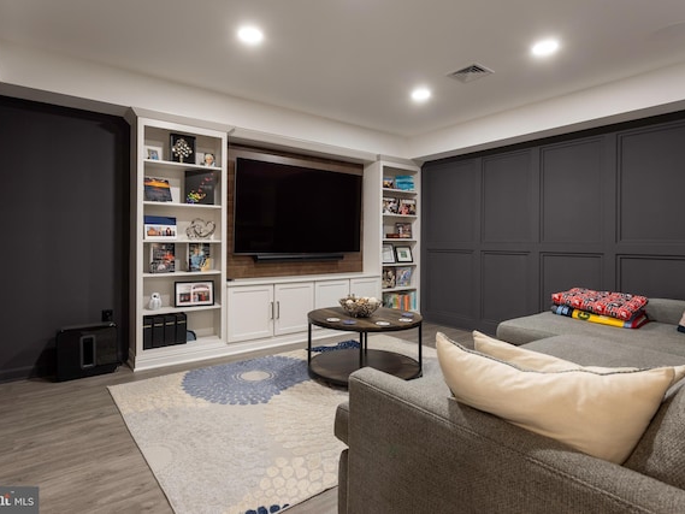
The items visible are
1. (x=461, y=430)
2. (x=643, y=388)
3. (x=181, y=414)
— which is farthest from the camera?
(x=181, y=414)

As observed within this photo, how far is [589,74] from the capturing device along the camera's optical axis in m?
3.47

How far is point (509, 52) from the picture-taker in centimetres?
309

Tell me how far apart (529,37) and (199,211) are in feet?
10.5

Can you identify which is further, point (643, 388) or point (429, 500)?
point (429, 500)

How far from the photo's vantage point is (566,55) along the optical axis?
3.14m

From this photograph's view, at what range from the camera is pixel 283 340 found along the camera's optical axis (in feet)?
14.4

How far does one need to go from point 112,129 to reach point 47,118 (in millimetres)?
480

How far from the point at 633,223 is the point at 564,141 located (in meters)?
1.08

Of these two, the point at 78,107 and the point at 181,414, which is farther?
the point at 78,107

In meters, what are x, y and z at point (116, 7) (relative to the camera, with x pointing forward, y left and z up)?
(2.54, 1.40, 1.54)

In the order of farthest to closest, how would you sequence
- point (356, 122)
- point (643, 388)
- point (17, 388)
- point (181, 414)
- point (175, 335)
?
point (356, 122) → point (175, 335) → point (17, 388) → point (181, 414) → point (643, 388)

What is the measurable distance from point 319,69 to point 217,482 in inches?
120

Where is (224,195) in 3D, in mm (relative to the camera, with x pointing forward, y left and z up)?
(4014, 1153, 600)

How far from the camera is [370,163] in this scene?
535cm

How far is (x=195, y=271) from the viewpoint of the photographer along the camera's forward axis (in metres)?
3.95

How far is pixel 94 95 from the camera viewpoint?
10.9ft

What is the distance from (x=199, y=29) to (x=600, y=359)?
324 centimetres

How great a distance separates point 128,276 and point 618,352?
12.8ft

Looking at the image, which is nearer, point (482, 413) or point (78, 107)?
point (482, 413)

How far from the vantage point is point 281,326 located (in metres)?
4.39

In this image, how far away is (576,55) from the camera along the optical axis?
3131mm

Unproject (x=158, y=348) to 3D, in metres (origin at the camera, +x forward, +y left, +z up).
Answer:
(3.68, 1.65, -0.82)
